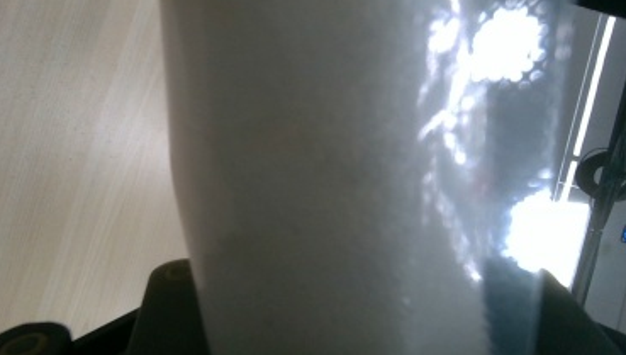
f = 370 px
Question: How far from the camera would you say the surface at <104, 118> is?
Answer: 0.241 m from the camera.

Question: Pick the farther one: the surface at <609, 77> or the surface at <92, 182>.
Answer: It's the surface at <609, 77>.

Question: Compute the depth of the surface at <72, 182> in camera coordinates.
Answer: Approximately 0.225 m.

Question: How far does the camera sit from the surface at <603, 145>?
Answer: 1.125 m or so.

